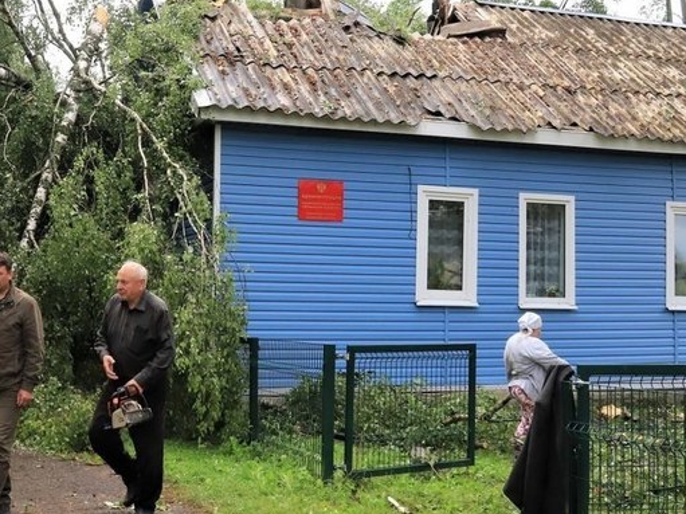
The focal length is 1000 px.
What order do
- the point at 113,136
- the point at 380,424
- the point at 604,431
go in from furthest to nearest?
the point at 113,136 > the point at 380,424 > the point at 604,431

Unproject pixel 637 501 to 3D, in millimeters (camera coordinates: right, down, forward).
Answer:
(1518, 1262, 5321)

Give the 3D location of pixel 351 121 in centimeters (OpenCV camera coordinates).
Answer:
(9, -160, 1173)

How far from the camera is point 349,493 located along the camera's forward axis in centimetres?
788

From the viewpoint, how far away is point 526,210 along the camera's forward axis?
13.3 meters

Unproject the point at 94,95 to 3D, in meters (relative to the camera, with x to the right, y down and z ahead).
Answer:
(-3.10, -2.01, 12.24)

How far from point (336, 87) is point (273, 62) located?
0.86 metres

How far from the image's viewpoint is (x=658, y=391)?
5.25 metres

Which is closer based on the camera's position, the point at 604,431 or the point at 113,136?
the point at 604,431

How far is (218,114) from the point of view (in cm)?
1112

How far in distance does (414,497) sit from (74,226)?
183 inches

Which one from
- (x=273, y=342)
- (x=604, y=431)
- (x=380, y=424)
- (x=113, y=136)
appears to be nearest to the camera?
(x=604, y=431)

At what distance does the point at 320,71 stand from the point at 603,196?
4239mm

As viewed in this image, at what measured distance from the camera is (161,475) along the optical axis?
22.4ft

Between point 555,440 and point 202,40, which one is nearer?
point 555,440

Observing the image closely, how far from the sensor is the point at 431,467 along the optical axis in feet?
28.8

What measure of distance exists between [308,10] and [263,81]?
3721 mm

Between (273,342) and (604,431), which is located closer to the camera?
(604,431)

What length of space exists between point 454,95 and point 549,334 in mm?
3365

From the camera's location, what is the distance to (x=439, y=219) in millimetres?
12880

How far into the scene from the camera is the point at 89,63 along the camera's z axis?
12.9m

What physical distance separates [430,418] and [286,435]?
1.32 meters

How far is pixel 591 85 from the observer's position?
14.5 m
